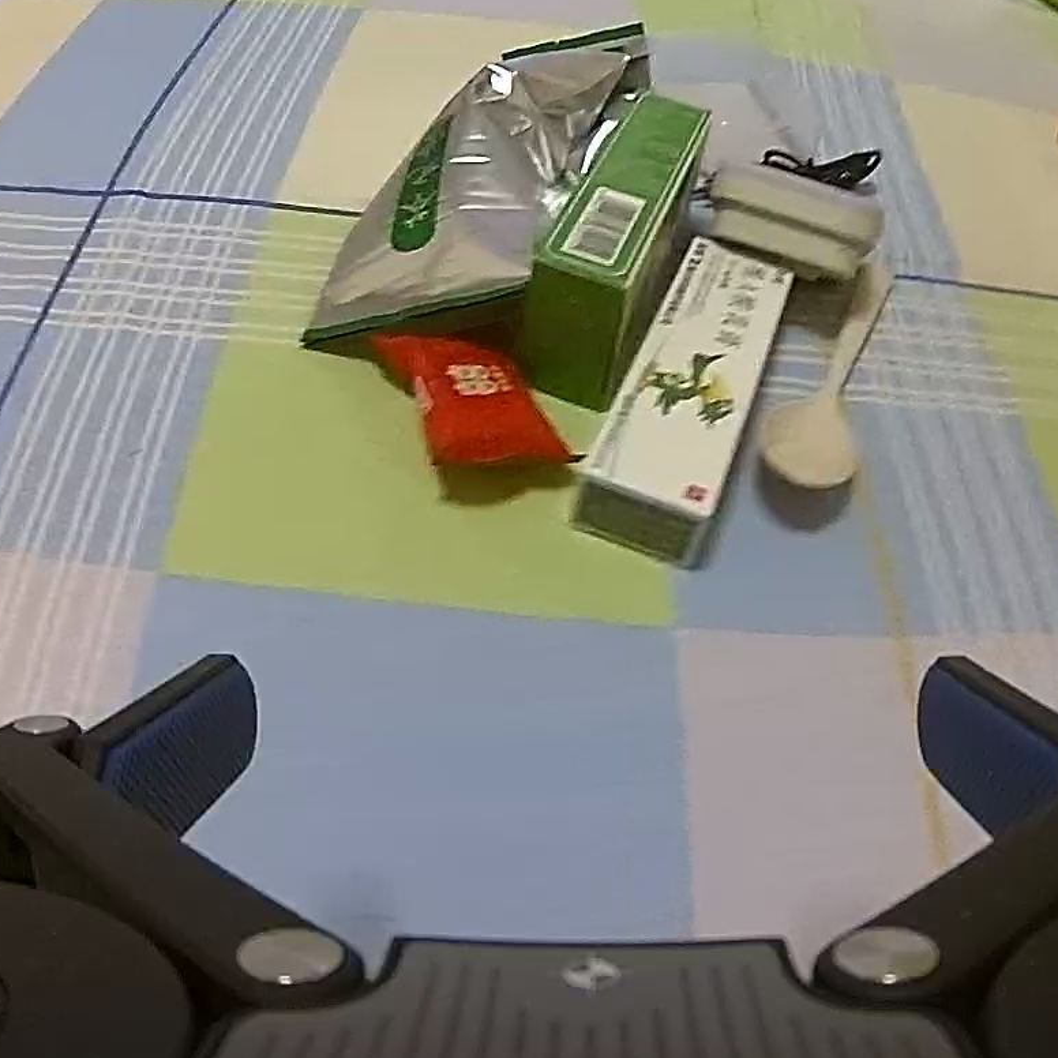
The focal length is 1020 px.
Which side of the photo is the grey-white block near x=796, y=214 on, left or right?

Right.

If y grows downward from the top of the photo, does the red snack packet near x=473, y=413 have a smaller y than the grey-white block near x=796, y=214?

No.

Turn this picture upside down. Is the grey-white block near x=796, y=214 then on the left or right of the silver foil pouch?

Left.

